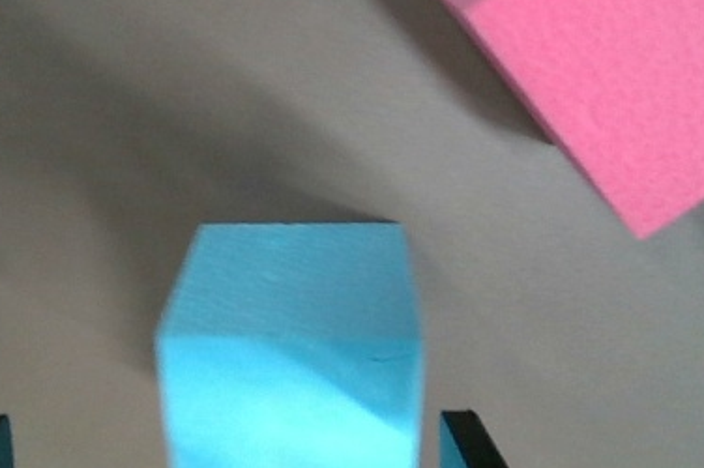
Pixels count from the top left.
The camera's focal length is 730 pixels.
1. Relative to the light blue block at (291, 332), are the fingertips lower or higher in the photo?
lower
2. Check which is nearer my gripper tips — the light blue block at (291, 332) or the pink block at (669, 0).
light blue block
